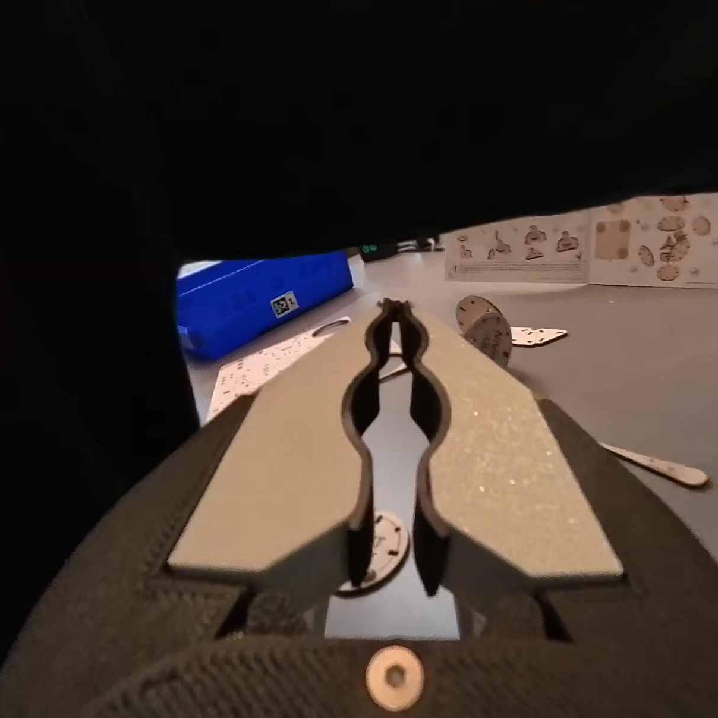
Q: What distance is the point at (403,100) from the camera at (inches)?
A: Estimated at 6.0in.
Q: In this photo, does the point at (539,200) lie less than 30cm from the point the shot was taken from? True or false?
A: True.
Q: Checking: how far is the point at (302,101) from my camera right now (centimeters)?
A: Somewhere near 14.7cm.
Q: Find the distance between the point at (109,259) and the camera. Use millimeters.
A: That's 142mm.
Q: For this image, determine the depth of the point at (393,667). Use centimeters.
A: 5.3cm from the camera.
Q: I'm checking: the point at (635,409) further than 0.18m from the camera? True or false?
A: True.
